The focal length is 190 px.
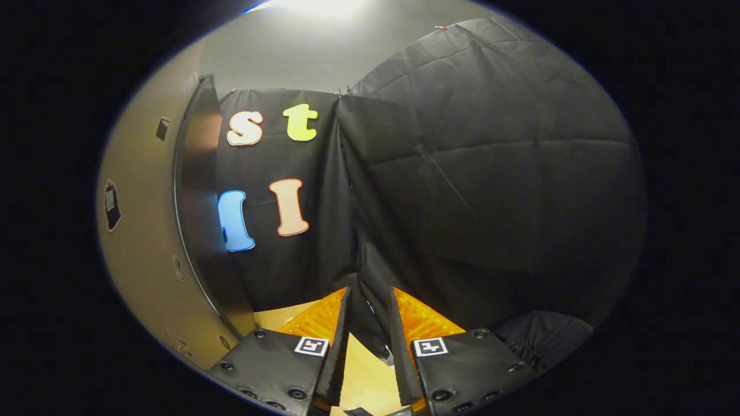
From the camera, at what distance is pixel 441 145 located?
1.627ft

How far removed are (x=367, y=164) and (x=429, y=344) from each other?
0.82 m

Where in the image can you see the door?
(144, 231)

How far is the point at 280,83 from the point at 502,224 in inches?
56.12

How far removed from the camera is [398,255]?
0.80m

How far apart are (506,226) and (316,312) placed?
486 mm

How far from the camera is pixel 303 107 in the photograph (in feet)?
3.02

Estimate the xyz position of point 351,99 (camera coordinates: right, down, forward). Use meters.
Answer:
(-0.111, -0.768, 0.915)

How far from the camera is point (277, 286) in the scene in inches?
31.73

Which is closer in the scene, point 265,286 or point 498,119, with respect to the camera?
point 498,119

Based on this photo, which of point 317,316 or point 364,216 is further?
point 364,216

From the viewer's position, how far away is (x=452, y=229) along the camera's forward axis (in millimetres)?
536

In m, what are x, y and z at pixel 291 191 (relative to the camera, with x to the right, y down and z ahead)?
(-0.406, -0.121, 0.881)

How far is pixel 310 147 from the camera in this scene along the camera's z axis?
3.111ft

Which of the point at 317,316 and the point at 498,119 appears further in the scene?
the point at 498,119

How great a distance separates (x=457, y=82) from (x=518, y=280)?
704mm

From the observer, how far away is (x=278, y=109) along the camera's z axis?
2.704 feet

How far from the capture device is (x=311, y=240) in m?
0.95
